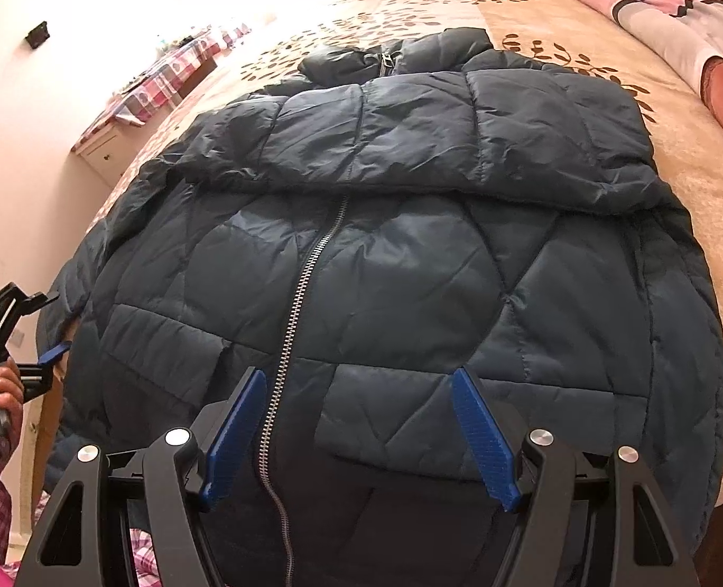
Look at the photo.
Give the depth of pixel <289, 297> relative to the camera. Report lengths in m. Approx. 0.189 m.
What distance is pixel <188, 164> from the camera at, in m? Approx. 0.261 m.
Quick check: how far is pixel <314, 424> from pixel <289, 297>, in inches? Approx. 2.9 in.
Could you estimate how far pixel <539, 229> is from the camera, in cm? Approx. 17.1 cm.
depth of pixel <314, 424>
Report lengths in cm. Approx. 15.2 cm.
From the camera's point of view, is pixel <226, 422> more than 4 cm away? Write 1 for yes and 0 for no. 1
